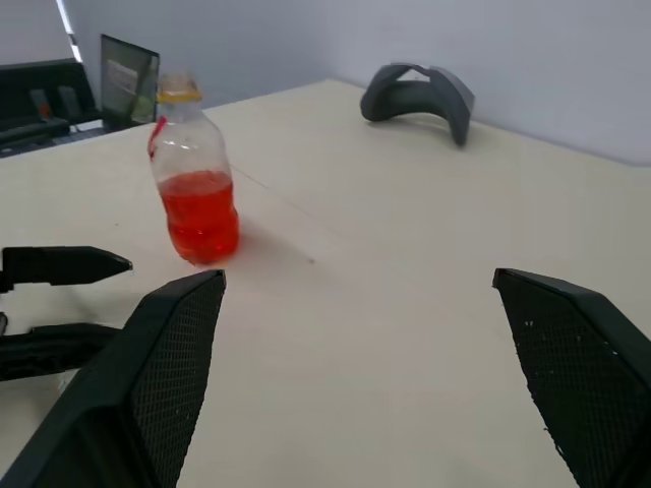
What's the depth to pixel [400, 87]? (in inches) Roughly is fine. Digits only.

24

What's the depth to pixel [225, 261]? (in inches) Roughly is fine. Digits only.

15

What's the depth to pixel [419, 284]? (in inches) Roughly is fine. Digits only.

13

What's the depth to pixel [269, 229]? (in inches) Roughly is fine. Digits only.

16

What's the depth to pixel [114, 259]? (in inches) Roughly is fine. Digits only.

11

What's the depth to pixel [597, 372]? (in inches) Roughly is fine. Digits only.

3

